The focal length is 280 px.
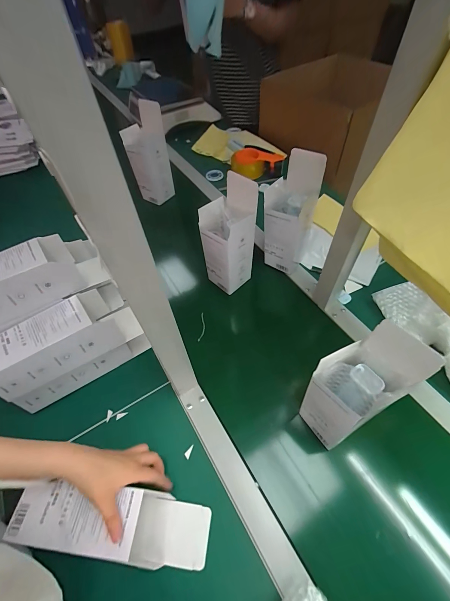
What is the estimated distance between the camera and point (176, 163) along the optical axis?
2.987 ft

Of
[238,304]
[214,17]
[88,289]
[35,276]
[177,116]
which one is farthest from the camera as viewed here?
[177,116]

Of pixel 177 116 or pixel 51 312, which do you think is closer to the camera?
pixel 51 312

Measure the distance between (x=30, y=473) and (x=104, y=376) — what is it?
0.217 m

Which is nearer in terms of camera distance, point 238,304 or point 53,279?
point 53,279

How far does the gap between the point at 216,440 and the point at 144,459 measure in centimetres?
12.0

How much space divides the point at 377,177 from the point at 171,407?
1.519 ft

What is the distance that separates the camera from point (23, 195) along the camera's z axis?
1.018 metres

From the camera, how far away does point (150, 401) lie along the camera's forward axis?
1.661 feet

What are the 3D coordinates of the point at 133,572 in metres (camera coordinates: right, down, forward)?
(-0.121, 0.358, 0.368)

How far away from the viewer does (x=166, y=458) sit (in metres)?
0.448

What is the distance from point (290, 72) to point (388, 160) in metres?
0.970

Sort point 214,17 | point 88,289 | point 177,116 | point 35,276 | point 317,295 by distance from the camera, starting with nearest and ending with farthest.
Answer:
1. point 214,17
2. point 35,276
3. point 88,289
4. point 317,295
5. point 177,116

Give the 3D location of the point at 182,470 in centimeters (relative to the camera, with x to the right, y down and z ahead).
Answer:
(-6.7, 26.6, 43.9)

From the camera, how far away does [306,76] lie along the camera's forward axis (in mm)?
1003

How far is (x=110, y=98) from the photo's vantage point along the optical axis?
3.748ft

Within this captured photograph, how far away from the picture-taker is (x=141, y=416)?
49.3 cm

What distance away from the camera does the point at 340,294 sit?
24.23 inches

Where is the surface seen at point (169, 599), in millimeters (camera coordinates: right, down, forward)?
(-71, 379, 355)

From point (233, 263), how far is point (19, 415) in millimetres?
479

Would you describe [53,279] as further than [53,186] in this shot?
No

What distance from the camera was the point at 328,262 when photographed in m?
0.506

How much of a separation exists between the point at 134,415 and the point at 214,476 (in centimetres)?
16.9
